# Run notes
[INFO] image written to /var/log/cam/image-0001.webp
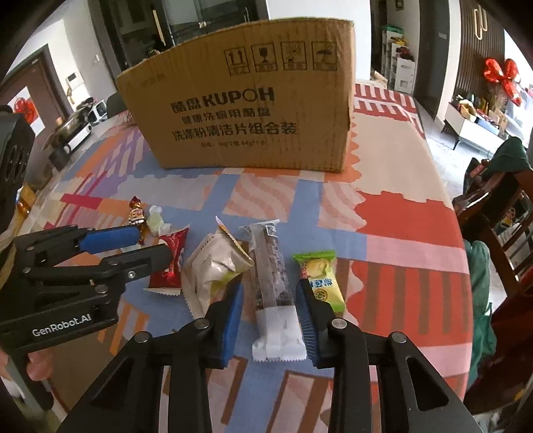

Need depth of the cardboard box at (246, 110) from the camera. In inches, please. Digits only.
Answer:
6.1
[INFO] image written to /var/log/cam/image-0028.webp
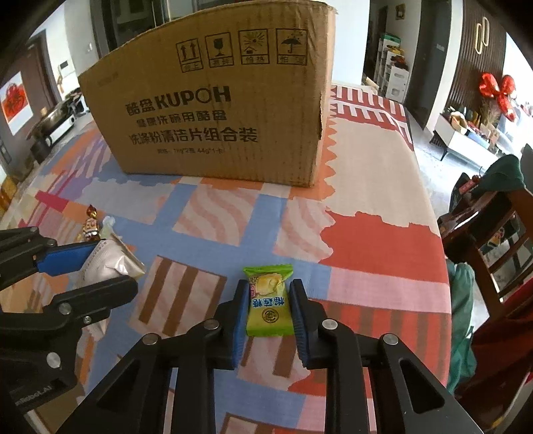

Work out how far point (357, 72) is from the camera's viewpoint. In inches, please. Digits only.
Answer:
35.1
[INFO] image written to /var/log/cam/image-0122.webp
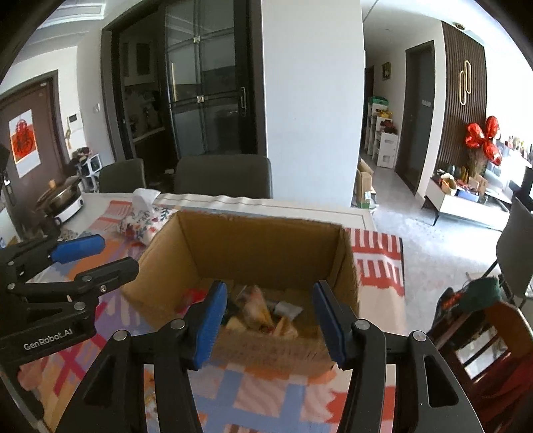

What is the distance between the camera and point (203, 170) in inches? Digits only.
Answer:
26.5
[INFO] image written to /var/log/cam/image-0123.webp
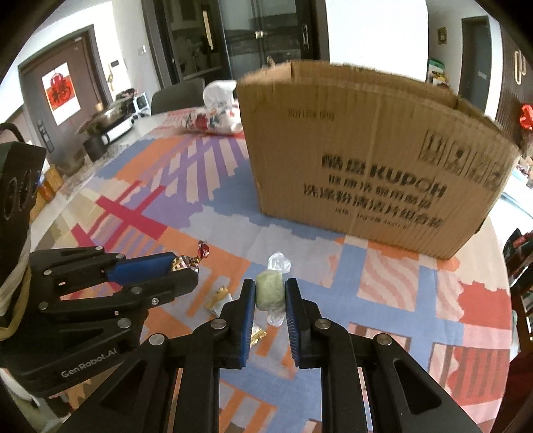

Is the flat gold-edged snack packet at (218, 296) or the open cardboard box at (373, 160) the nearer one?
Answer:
open cardboard box
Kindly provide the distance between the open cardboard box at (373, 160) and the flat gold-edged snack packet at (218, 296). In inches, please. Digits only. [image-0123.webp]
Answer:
6.6
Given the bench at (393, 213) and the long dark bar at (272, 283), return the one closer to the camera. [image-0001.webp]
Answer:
long dark bar
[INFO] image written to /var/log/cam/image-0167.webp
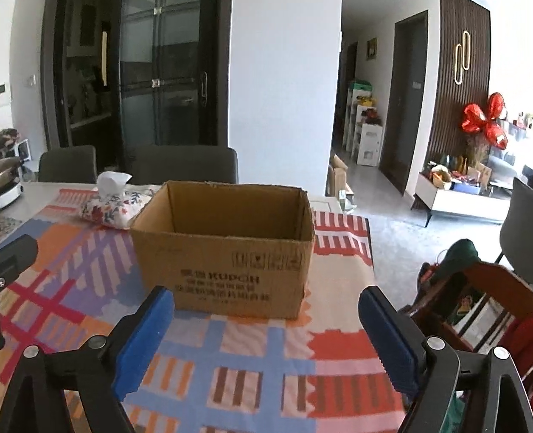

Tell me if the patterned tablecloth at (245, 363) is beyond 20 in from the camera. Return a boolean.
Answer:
false
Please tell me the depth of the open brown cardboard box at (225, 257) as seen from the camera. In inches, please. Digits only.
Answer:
12.1
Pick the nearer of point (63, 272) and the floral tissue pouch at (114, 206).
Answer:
point (63, 272)
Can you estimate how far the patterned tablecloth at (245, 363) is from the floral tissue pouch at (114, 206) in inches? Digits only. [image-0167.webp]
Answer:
18.1
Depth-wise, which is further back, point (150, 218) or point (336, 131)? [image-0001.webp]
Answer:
point (150, 218)
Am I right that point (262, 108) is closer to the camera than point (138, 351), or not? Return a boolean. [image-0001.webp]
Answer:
false
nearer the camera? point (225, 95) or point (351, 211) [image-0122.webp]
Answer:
point (351, 211)
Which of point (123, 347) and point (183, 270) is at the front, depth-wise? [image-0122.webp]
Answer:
point (123, 347)
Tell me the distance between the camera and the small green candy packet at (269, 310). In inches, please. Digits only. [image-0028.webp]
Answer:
4.3
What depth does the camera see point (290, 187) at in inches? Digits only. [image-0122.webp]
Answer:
55.7
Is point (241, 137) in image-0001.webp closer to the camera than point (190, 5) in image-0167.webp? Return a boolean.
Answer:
true
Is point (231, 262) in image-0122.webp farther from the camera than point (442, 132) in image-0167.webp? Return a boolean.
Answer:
false
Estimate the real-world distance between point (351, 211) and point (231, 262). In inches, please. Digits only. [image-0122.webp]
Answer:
15.1
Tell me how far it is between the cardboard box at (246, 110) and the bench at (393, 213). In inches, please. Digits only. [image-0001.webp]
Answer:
6.2
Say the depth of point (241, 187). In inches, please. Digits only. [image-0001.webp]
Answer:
8.1
